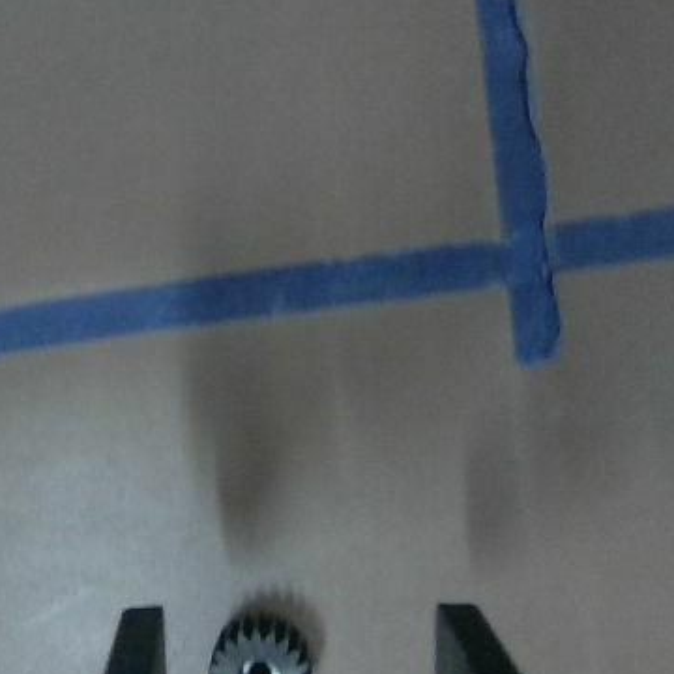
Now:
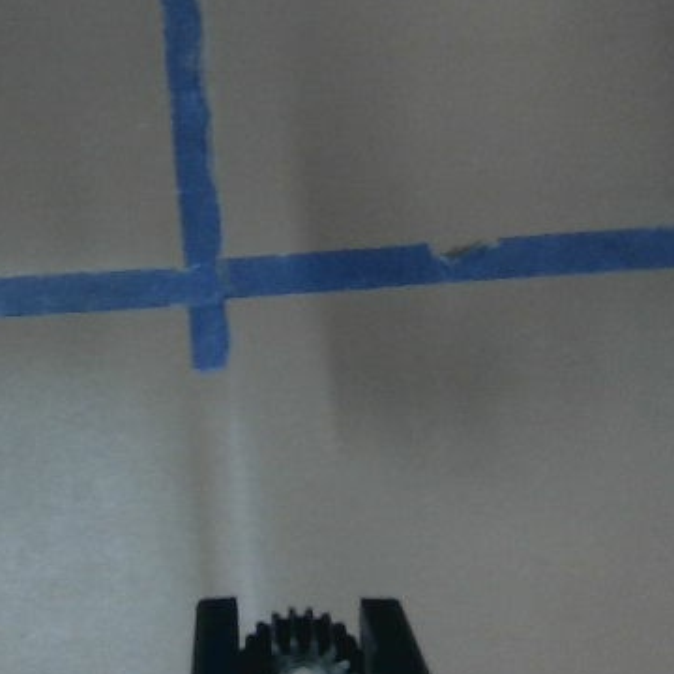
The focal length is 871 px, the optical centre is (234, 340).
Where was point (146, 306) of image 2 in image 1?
[457, 287]
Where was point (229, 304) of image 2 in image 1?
[558, 279]
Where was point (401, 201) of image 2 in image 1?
out of view
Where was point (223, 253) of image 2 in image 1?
[550, 218]
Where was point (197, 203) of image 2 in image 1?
[515, 160]
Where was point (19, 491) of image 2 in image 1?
[308, 521]
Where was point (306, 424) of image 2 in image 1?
[658, 417]
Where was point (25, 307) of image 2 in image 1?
[310, 300]
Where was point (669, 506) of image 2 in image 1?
out of view
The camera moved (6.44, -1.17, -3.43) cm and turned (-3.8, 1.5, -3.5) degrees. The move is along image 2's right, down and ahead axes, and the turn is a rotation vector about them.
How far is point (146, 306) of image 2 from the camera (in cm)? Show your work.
Match in image 1: (457, 287)
Lens distortion: small
Corrected for the turn = (457, 287) rotated by (3.8, -1.5, 3.5) degrees = (439, 242)
Parallax in x = 439 - 146 = 293 px
Pixels from centre = 439 - 234 = 205 px
Depth = (focal length × move right - pixels from centre × move ahead) / parallax = (871 × 6.44 - 205 × (-3.43)) / 293 = (5609.24 - (-703.15)) / 293 = 6312.39 / 293 = 21.5 cm
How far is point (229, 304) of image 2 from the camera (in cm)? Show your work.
Match in image 1: (558, 279)
Lens distortion: small
Corrected for the turn = (558, 279) rotated by (3.8, -1.5, 3.5) degrees = (539, 241)
Parallax in x = 539 - 229 = 310 px
Pixels from centre = 539 - 234 = 305 px
Depth = (focal length × move right - pixels from centre × move ahead) / parallax = (871 × 6.44 - 305 × (-3.43)) / 310 = (5609.24 - (-1046.15)) / 310 = 6655.39 / 310 = 21.5 cm
